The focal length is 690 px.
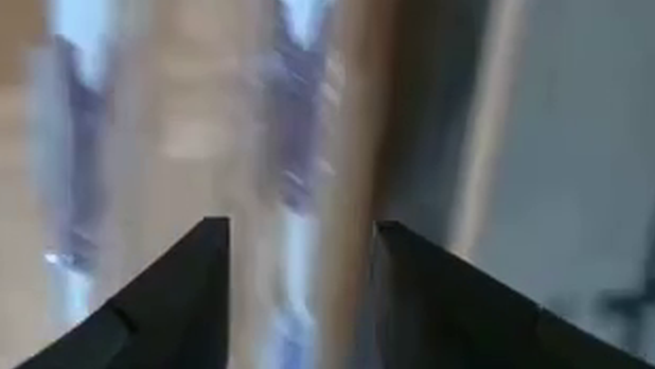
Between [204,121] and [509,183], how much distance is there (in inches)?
4.48

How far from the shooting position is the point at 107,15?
158 millimetres

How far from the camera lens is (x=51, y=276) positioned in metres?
0.177

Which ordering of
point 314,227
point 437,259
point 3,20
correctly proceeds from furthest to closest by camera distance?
point 314,227 > point 3,20 > point 437,259

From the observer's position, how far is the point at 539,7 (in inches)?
8.65

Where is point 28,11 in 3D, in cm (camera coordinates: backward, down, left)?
(-15.0, -4.0, 6.9)

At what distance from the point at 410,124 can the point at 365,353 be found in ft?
0.271

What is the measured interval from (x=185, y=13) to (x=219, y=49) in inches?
0.53

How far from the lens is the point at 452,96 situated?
21.4cm

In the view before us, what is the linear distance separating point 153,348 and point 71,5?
114mm

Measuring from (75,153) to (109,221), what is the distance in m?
0.022

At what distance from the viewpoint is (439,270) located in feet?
0.287

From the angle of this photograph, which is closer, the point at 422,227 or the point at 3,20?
the point at 3,20

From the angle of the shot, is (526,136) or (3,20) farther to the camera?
(526,136)

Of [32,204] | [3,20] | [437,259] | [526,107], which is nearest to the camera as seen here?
[437,259]

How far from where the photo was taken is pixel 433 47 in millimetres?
205

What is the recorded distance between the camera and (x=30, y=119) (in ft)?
0.523

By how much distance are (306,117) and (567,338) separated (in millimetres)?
131

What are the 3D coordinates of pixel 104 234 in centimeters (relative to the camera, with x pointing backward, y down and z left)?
(-18.0, 1.3, 6.0)

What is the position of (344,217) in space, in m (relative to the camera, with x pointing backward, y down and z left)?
(-0.216, 0.010, -0.005)

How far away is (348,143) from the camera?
206 millimetres

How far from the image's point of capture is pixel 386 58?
20.0 cm

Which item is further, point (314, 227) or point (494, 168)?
point (494, 168)
